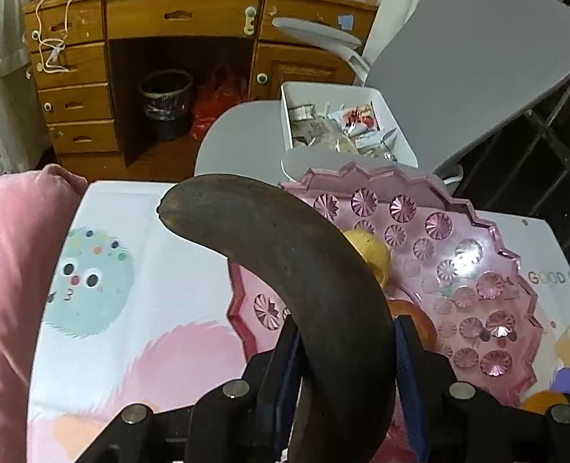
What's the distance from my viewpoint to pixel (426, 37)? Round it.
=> About 61 cm
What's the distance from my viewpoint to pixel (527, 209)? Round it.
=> About 61 cm
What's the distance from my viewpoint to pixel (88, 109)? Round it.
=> About 105 cm
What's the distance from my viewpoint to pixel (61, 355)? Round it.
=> About 25 cm
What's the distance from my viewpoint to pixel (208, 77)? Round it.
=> About 133 cm
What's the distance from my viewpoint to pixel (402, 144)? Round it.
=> About 65 cm
